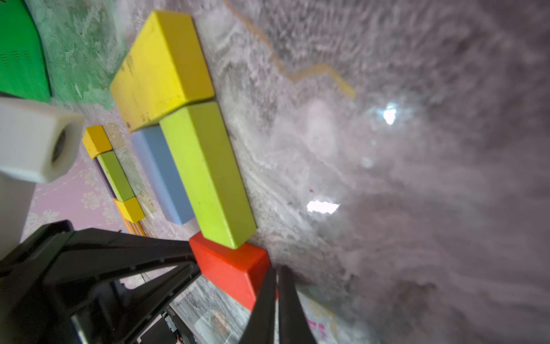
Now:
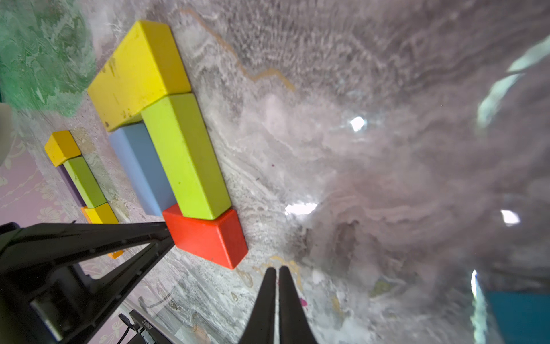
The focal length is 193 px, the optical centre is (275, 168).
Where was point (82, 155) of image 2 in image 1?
[113, 149]
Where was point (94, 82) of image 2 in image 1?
[115, 81]
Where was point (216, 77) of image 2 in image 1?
[243, 75]
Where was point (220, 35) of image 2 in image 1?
[251, 20]
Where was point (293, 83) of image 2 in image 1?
[353, 86]
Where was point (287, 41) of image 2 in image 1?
[349, 23]
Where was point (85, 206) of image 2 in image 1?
[116, 198]
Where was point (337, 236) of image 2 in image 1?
[396, 295]
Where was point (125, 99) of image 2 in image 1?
[142, 100]
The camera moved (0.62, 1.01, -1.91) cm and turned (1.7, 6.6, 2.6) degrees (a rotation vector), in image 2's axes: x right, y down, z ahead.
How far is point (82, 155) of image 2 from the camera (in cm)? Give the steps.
Same point in image 1: (113, 149)
Lens distortion: small
Corrected for the turn = (113, 149) rotated by (-1.7, -6.6, -2.6) degrees = (71, 162)
Shift in x = 71 - 82 = -11 px
Pixels from centre = 71 - 275 = -204 px
Depth = (focal length × move right - pixels from centre × move ahead) / shift = (193 × 0.62 - (-204) × (-1.91)) / (-11) = (119.66 - 389.64) / (-11) = -269.98 / (-11) = 24.5 cm
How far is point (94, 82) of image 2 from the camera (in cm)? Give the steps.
Same point in image 1: (115, 81)
Lens distortion: small
Corrected for the turn = (115, 81) rotated by (-1.7, -6.6, -2.6) degrees = (72, 87)
Shift in x = 72 - 94 = -22 px
Pixels from centre = 72 - 275 = -203 px
Depth = (focal length × move right - pixels from centre × move ahead) / shift = (193 × 0.62 - (-203) × (-1.91)) / (-22) = (119.66 - 387.73) / (-22) = -268.07 / (-22) = 12.2 cm
